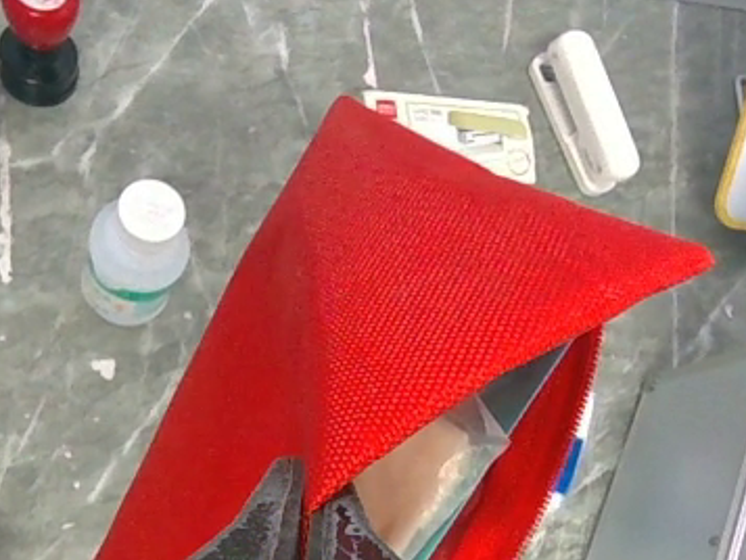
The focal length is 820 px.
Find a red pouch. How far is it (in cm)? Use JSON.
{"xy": [404, 272], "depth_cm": 14.9}
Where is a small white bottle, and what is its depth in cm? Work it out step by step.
Pixel: (138, 239)
Endpoints: (87, 244), (186, 260)
Size in the image = √((186 − 87)² + (260 − 244)²) = 100 px
Actual size ≈ 4.5 cm
Distance from the camera = focal length × actual size ÷ size in the image = 820 × 4.5 ÷ 100 = 36.9 cm
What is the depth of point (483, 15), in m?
0.57
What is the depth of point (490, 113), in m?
0.50
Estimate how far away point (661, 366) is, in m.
0.56
